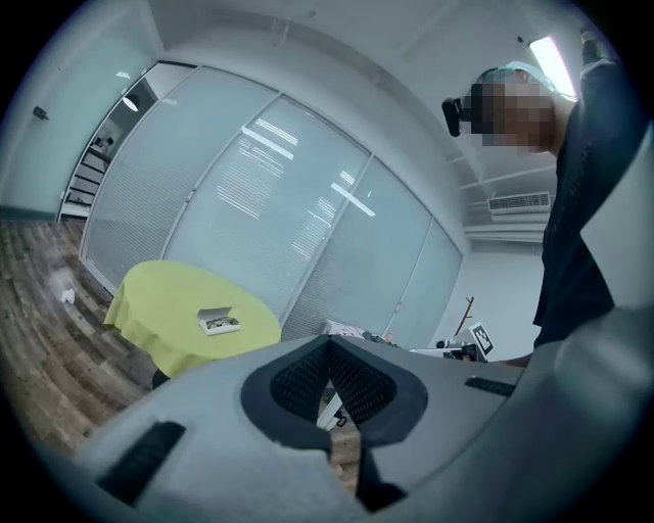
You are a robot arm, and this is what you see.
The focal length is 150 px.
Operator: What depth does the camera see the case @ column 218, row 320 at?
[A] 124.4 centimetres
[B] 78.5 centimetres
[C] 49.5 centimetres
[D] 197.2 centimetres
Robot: [C] 49.5 centimetres
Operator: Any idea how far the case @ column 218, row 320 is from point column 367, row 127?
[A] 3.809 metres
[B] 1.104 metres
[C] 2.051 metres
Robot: [C] 2.051 metres
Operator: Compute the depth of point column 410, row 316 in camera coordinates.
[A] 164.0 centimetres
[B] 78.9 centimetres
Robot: [A] 164.0 centimetres
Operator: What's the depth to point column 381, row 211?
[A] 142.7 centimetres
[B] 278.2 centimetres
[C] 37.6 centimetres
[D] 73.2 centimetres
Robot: [A] 142.7 centimetres
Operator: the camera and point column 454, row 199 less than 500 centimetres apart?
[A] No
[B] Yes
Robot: [B] Yes
